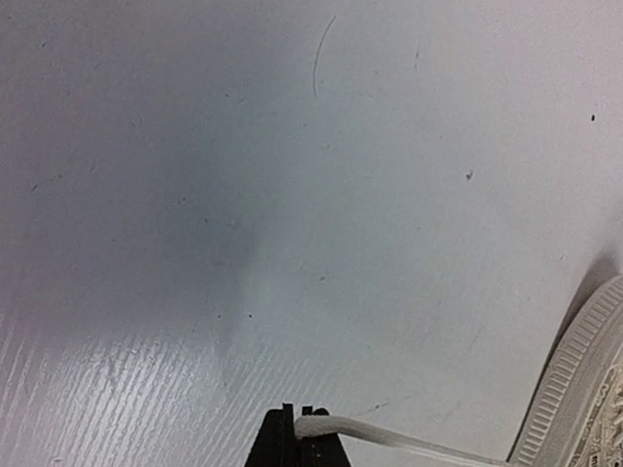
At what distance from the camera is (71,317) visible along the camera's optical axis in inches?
5.00

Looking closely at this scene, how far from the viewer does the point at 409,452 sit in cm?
20.8

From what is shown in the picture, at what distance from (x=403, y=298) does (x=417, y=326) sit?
0.018 metres

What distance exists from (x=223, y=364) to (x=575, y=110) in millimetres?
259

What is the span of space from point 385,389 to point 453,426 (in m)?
0.066

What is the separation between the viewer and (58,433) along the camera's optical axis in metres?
0.128

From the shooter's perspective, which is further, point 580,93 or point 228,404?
point 580,93

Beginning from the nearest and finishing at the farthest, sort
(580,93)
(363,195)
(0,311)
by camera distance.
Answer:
(0,311) < (363,195) < (580,93)

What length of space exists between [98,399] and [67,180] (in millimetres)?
78

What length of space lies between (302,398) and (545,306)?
172 millimetres

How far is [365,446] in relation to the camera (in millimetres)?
193

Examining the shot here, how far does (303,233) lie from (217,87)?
0.204 feet

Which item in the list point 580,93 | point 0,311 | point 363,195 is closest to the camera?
point 0,311

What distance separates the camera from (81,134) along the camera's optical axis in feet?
0.397

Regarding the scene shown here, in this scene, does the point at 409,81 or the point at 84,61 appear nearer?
the point at 84,61

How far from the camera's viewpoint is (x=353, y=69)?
0.161 metres

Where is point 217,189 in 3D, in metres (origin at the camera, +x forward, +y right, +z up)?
(0.144, -0.032, 0.015)

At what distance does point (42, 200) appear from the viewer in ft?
0.388

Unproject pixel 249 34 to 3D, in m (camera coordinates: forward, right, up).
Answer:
(0.141, -0.022, 0.071)

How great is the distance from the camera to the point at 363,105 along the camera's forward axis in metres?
0.165

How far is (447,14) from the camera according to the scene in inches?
7.09

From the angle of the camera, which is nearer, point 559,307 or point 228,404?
point 228,404

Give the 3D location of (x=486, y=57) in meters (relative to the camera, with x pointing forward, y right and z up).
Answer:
(0.195, 0.091, 0.089)
